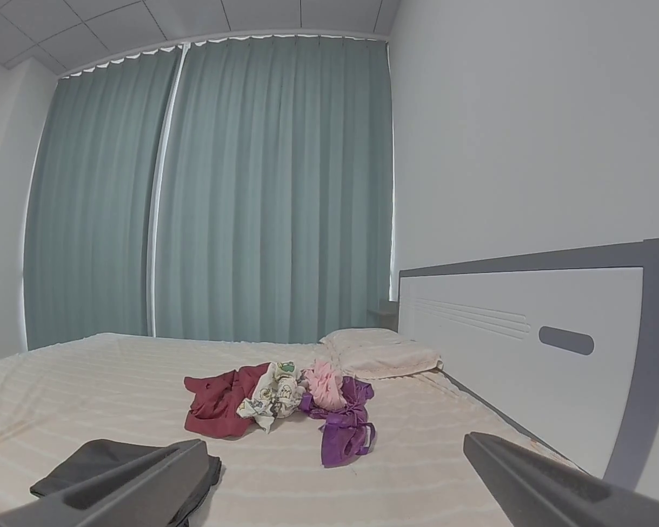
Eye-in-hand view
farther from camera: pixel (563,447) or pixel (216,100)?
pixel (216,100)
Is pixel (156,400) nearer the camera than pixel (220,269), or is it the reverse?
pixel (156,400)
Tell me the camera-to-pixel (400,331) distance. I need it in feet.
5 ft
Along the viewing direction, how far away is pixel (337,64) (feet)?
7 ft
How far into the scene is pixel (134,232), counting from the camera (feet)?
6 ft
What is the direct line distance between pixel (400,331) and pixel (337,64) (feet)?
7 ft
